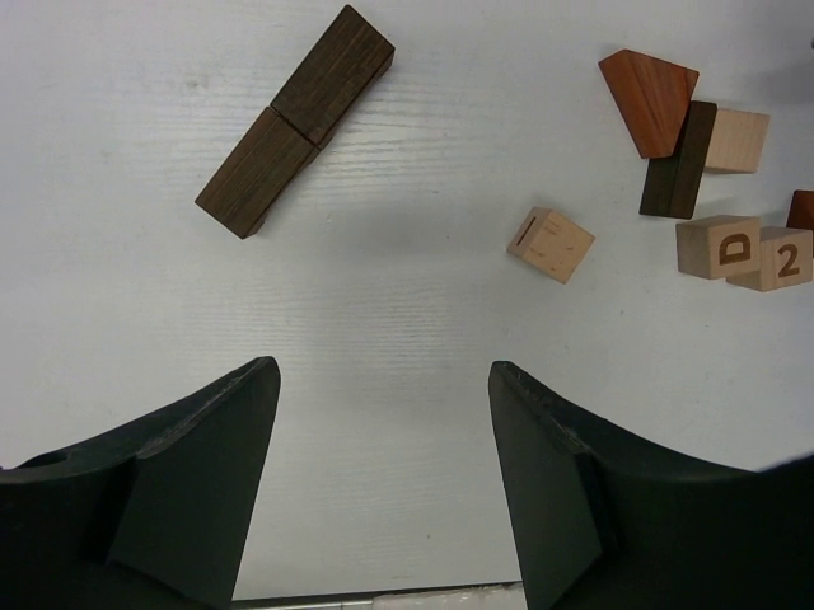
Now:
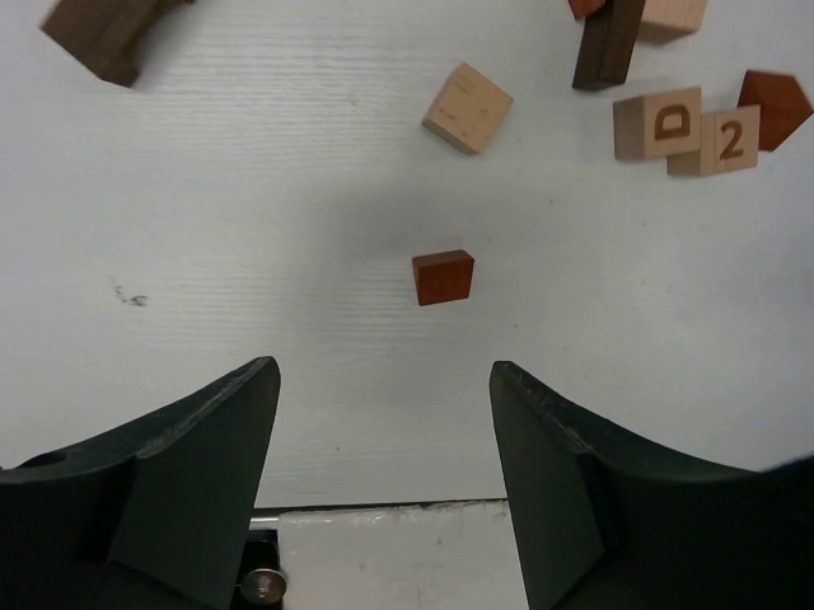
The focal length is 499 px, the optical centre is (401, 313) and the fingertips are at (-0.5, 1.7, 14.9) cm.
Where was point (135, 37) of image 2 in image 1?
[270, 203]
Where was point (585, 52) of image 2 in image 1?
[652, 187]
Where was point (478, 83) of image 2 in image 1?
[565, 226]
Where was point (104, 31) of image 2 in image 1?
[248, 201]
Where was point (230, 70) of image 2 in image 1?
[338, 215]
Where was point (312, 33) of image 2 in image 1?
[412, 181]
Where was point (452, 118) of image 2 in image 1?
[541, 256]
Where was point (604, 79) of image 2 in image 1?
[674, 215]
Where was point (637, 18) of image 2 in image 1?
[701, 165]
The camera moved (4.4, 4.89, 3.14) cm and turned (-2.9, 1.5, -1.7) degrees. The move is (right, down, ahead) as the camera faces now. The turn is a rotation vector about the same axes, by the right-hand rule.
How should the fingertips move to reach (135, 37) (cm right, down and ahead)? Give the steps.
In image 1: (270, 203)
Lens distortion: small
Without the rotation = (270, 203) rotated by (2.9, -1.5, 1.7) degrees = (258, 171)
Shift in y = 171 - 37 = 134 px
Pixels from centre = 171 - 313 = -142 px
Depth = (focal length × move down - pixels from centre × move ahead) / shift = (499 × 4.89 - (-142) × 3.14) / 134 = (2440.11 - (-445.88)) / 134 = 2885.99 / 134 = 21.5 cm
Right of the camera ≈ -11.6 cm
Down from the camera ≈ -12.0 cm
Offset = (right, down, depth) - fingertips = (-11.6, -12.0, 21.5) - (-0.5, 1.7, 14.9) = (-11.1, -13.7, 6.6) cm
If I closed now, would that point be between the fingertips? no
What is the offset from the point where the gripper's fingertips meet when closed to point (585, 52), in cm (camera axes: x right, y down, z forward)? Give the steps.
In image 1: (652, 187)
Lens distortion: small
Without the rotation = (652, 187) rotated by (2.9, -1.5, 1.7) degrees = (643, 169)
Shift in y = 169 - 52 = 117 px
Pixels from centre = 169 - 313 = -144 px
Depth = (focal length × move down - pixels from centre × move ahead) / shift = (499 × 4.89 - (-144) × 3.14) / 117 = (2440.11 - (-452.16)) / 117 = 2892.27 / 117 = 24.7 cm
Right of the camera ≈ 9.2 cm
Down from the camera ≈ -13.1 cm
Offset = (right, down, depth) - fingertips = (9.2, -13.1, 24.7) - (-0.5, 1.7, 14.9) = (9.7, -14.8, 9.8) cm
If I closed now, would that point be between the fingertips? no
